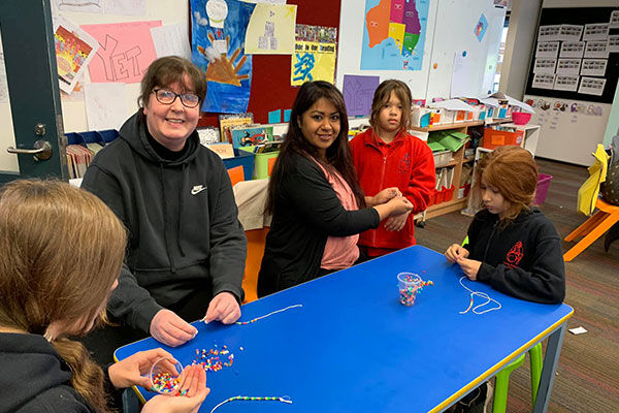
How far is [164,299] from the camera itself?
155cm

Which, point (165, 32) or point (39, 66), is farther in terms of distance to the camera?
point (165, 32)

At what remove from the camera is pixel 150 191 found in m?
1.49

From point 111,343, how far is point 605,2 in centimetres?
757

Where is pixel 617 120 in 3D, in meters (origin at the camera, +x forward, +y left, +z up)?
(6.21, -4.34, 1.21)

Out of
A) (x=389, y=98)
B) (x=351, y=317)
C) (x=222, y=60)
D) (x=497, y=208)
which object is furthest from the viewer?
(x=222, y=60)

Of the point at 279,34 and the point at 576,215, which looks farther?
the point at 576,215

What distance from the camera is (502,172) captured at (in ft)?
5.34

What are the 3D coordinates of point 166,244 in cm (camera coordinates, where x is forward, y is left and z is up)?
(154, 50, -13)

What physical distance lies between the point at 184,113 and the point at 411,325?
3.32 ft

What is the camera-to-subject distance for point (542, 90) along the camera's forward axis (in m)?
7.03

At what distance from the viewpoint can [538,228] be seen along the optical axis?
1.61 meters

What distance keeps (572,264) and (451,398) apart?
3.24 m

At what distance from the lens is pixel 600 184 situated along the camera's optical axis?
3.76 m

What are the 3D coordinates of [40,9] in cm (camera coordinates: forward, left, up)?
(169, 103, 75)

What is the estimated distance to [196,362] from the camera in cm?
113

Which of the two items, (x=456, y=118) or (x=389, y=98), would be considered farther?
(x=456, y=118)

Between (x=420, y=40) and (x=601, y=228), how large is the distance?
229 centimetres

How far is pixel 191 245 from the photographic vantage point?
1.60 m

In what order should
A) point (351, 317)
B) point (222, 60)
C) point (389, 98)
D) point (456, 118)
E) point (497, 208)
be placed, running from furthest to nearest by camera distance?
point (456, 118), point (222, 60), point (389, 98), point (497, 208), point (351, 317)

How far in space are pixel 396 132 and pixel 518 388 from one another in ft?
4.72

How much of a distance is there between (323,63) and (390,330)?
256cm

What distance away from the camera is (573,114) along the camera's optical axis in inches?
267
